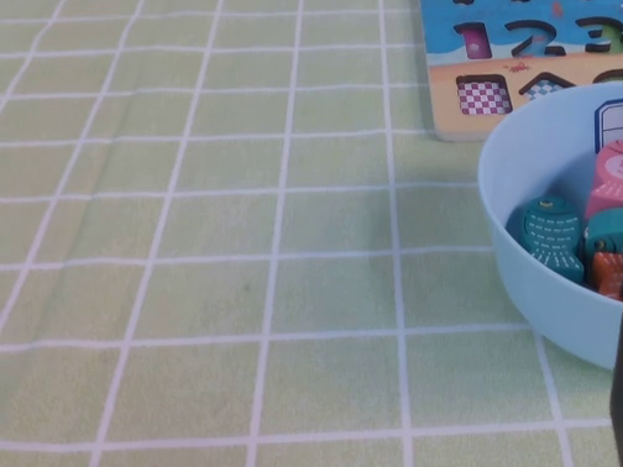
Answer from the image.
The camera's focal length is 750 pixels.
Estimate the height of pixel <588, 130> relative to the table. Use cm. Approx. 3 cm
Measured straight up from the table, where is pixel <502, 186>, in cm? Approx. 3 cm
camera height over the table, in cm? Approx. 21 cm
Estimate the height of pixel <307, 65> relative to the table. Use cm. Approx. 0 cm
